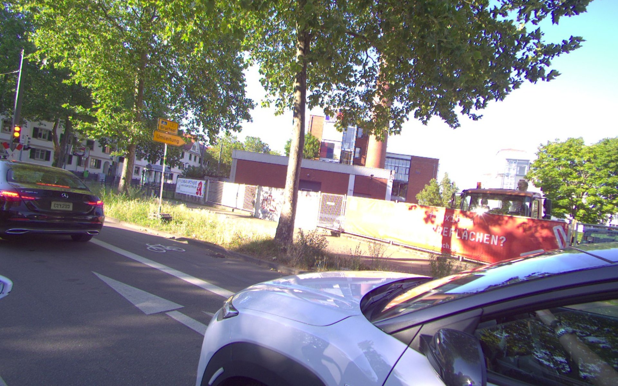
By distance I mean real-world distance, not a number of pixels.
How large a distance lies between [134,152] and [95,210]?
1127 centimetres

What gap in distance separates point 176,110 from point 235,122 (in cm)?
338

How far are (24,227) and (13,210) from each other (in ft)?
1.01

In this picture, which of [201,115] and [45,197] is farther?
[201,115]

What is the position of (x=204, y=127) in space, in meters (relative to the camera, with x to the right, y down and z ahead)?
(-6.94, -4.70, 20.92)

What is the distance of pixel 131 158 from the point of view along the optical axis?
52.0 ft

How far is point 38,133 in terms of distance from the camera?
47.0 m

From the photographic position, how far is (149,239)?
836 centimetres

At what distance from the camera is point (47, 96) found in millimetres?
27599

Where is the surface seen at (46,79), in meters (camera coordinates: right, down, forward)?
(-22.02, -9.77, 26.45)

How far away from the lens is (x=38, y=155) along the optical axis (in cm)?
4778

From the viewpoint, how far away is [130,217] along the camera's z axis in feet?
35.8

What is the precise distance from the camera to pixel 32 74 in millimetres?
25899

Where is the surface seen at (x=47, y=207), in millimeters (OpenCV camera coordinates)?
(-4506, 97, 5434)

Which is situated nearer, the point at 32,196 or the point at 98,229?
the point at 32,196

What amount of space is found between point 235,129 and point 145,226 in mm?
9573

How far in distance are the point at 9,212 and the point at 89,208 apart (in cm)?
112

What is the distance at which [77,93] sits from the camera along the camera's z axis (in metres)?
31.8

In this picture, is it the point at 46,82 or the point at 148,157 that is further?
the point at 148,157

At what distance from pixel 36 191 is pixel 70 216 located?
0.64 metres

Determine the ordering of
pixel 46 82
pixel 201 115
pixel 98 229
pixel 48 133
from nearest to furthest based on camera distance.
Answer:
1. pixel 98 229
2. pixel 201 115
3. pixel 46 82
4. pixel 48 133

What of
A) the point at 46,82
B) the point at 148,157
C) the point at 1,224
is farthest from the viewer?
the point at 148,157

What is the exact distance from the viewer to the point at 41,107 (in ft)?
87.8
